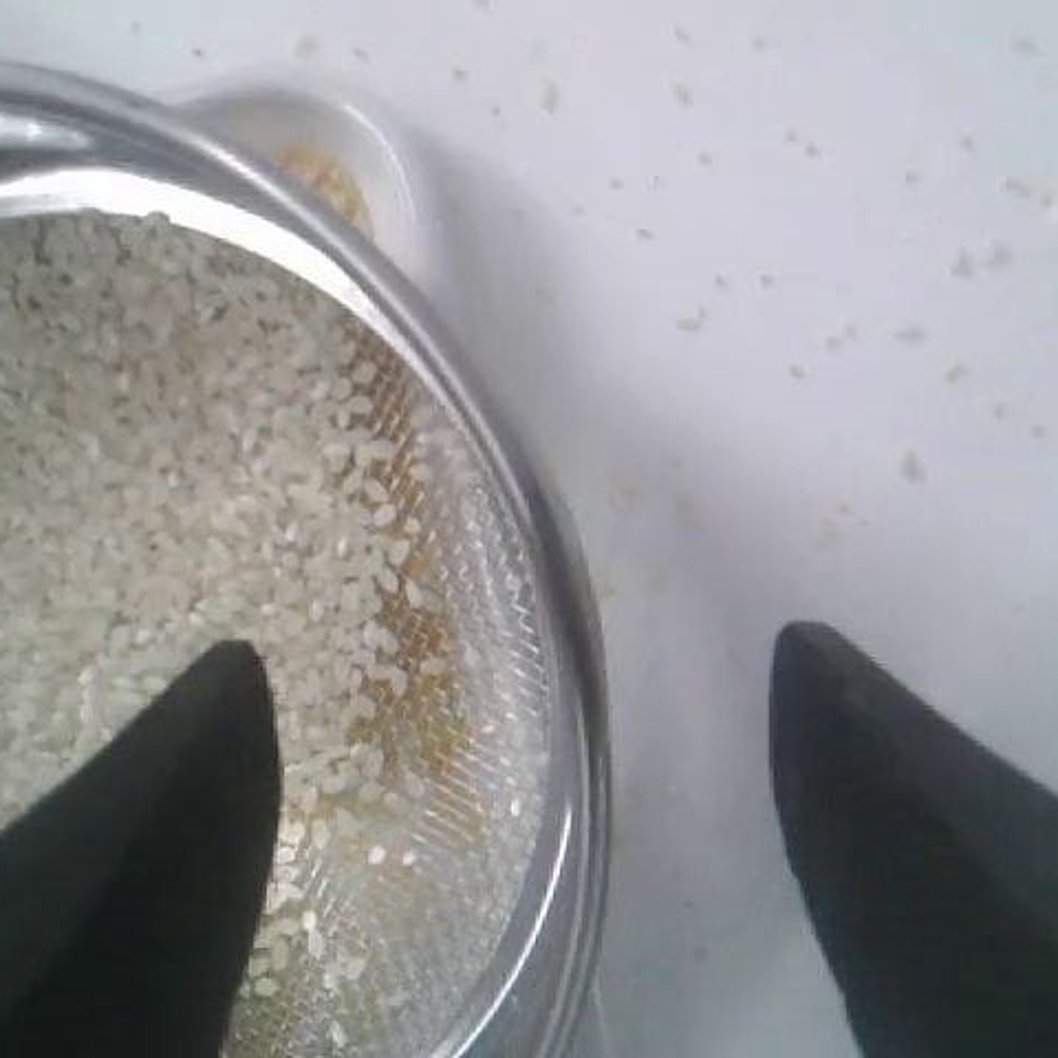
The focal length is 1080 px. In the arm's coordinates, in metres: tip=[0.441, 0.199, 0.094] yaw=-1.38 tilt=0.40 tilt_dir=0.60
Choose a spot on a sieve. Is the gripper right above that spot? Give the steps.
Sieve: at (503, 538)
Going straight down, the gripper lands at: (538, 694)
Error right in the picture ≈ -0.006 m
Error up in the picture ≈ 0.023 m
Picture right, in the arm's axes = (cos(yaw), sin(yaw)) = (cos(-1.38), sin(-1.38)) = (0.190, -0.982)
Picture up, in the arm's axes = (-sin(yaw), cos(yaw)) = (0.982, 0.190)
Move = error right × picture right + error up × picture up = -0.006 × (0.190, -0.982) + 0.023 × (0.982, 0.190) = (0.021, 0.010) m
New position = tip + move = (0.441, 0.199) + (0.021, 0.010) = (0.462, 0.209) m
Distance to move = √(0.021² + 0.010²) = 0.023 m
Lined up (within 0.02 m)? 0.023 ≥ 0.02, so no
